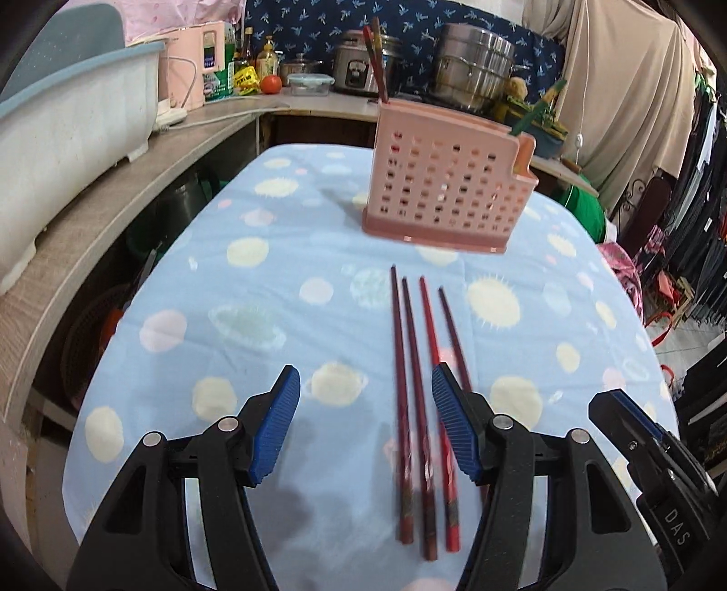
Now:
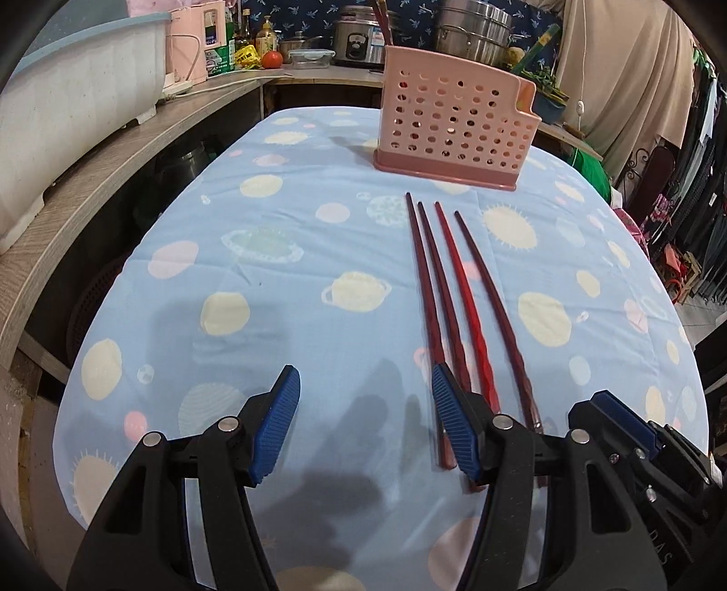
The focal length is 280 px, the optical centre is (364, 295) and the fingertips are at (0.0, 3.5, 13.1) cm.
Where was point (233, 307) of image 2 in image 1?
[221, 394]
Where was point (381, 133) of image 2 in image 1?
[370, 196]
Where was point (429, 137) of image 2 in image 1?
[419, 202]
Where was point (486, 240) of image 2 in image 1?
[467, 320]
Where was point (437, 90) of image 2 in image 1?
[430, 155]
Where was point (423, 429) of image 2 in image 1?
[387, 512]
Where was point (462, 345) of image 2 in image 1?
[429, 439]
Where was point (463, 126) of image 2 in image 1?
[455, 192]
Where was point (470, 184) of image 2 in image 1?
[458, 250]
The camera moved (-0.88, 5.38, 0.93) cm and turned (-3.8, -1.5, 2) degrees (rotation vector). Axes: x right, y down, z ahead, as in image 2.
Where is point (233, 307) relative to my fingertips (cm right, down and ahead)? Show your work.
Same point in image 1: (221, 394)
Lens distortion: too large to triangulate
Depth ≈ 17.0 cm
Right of the camera ≈ -8.6 cm
Down from the camera ≈ 0.8 cm
From the fingertips = (right, down, depth) − fingertips = (-8.6, 0.8, 17.0) − (0.0, 3.5, 13.1) = (-8.6, -2.7, 3.9) cm
Between the fingers? no
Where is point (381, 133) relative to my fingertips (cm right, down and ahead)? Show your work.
Same point in image 1: (370, 196)
Lens distortion: too large to triangulate
Depth ≈ 27.0 cm
Right of the camera ≈ 1.9 cm
Down from the camera ≈ -17.6 cm
From the fingertips = (right, down, depth) − fingertips = (1.9, -17.6, 27.0) − (0.0, 3.5, 13.1) = (1.9, -21.1, 13.9) cm
Between the fingers? no
